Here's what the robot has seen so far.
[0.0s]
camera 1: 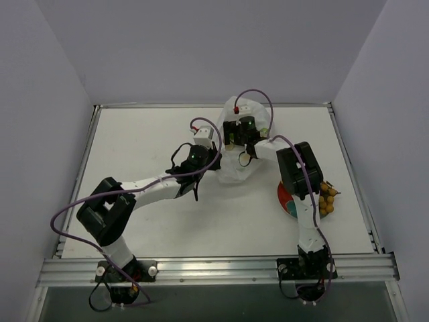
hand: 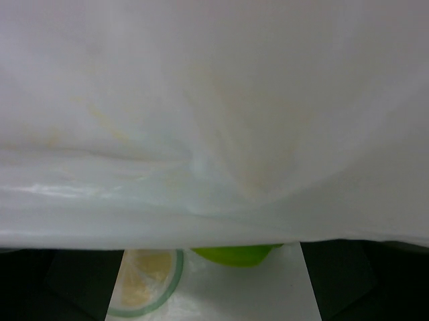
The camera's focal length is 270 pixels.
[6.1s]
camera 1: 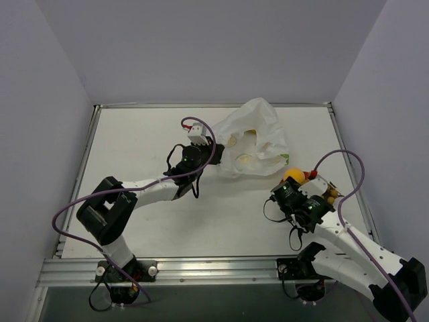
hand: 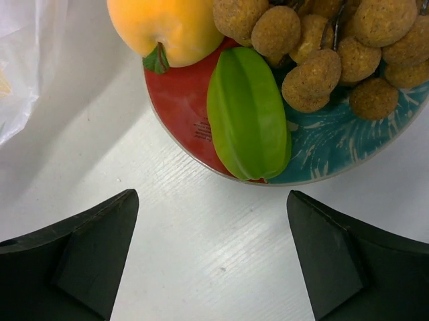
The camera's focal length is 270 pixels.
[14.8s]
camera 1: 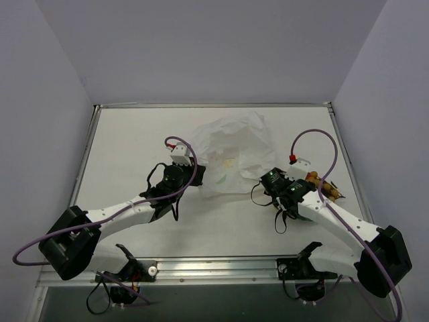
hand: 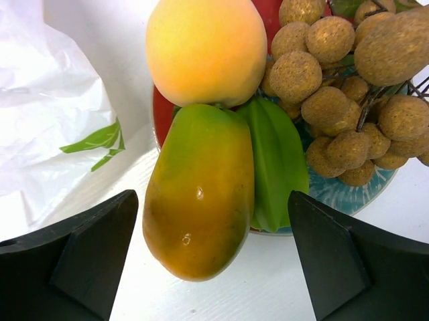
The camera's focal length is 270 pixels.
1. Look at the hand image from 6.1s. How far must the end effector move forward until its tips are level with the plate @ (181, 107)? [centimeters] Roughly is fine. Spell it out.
Eight centimetres.
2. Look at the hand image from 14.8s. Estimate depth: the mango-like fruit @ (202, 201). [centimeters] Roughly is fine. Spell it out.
Thirteen centimetres.
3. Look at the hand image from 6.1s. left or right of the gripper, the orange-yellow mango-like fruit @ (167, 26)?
Left.
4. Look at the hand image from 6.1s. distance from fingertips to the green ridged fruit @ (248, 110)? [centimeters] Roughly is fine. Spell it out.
Five centimetres.
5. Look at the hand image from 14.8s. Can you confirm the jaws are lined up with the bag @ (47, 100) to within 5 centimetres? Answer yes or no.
No.
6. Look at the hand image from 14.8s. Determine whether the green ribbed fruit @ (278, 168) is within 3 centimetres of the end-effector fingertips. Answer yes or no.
No.
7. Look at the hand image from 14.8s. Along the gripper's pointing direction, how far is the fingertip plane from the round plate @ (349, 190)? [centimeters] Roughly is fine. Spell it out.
Four centimetres.
